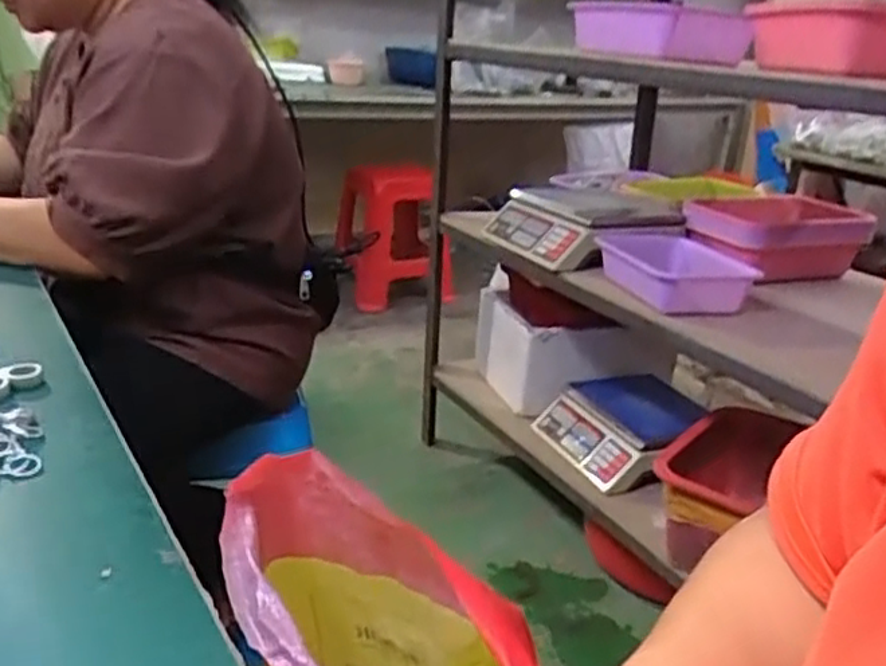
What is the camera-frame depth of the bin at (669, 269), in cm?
137.4
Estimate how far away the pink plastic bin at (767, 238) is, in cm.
152.3
